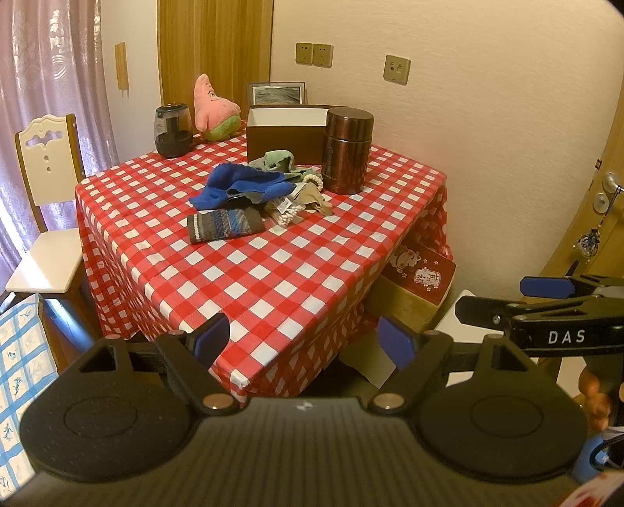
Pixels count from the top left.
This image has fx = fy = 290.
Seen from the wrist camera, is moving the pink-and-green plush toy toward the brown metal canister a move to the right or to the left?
right

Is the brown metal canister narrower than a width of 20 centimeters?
yes

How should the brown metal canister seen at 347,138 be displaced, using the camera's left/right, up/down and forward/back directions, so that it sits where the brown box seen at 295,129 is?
11.9 centimeters left, then 7.0 centimeters up, then 11.5 centimeters forward

